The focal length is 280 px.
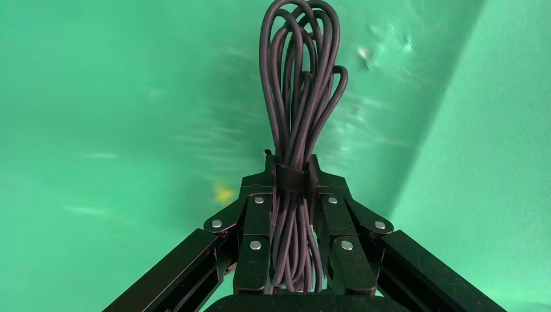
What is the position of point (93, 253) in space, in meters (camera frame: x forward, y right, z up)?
(0.221, -0.144, -0.074)

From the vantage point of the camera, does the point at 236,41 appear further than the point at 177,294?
Yes

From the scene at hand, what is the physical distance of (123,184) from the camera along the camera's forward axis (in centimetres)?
20.9

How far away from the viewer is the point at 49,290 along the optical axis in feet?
0.748

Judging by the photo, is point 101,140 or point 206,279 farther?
point 101,140

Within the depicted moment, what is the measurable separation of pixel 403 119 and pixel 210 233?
5.99 inches

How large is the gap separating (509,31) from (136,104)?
0.250 m

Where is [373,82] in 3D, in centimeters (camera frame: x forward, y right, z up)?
(18.8, 6.5, 5.1)

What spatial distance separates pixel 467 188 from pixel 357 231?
137mm

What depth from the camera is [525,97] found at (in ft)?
0.609

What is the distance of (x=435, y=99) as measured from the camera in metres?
0.188

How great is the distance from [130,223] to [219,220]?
14.0 cm

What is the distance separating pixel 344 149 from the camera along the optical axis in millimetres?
198

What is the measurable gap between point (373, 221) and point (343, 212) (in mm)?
12

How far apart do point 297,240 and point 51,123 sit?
0.626ft

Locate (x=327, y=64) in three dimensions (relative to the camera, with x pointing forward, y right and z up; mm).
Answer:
(140, 25, 47)

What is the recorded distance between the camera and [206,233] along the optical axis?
0.102 meters

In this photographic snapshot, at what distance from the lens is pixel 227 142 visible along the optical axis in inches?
7.89

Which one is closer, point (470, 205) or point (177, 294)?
point (177, 294)

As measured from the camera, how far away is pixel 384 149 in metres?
0.197

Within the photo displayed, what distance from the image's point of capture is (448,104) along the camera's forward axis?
18.9cm
